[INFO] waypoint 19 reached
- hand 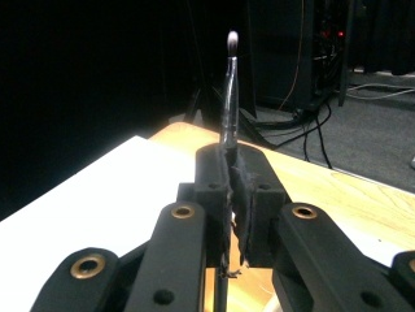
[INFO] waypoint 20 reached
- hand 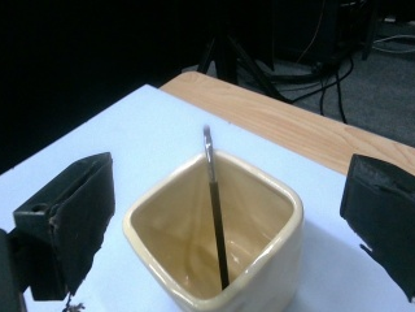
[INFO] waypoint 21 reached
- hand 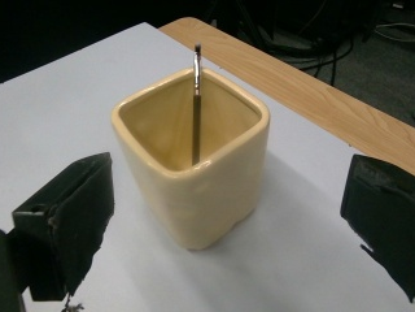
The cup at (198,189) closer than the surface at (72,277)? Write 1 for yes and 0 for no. 0
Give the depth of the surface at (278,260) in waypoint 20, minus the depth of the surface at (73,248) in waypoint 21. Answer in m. 0.07 m
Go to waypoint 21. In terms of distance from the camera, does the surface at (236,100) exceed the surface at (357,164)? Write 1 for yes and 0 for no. 1
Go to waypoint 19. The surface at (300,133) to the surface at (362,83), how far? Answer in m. about 0.68 m
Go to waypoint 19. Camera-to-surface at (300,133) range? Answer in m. about 1.54 m
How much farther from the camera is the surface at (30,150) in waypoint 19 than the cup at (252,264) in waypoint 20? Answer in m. 0.47 m
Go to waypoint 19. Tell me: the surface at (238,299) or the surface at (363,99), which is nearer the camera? the surface at (238,299)
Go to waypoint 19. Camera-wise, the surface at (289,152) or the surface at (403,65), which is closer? the surface at (289,152)
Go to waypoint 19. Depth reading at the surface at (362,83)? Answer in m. about 1.84 m
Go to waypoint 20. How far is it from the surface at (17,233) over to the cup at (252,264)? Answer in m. about 0.10 m
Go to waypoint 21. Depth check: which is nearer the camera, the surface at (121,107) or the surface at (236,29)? the surface at (121,107)
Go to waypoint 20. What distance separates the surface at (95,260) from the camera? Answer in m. about 0.27 m
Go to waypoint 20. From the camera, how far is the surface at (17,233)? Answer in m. about 0.06 m
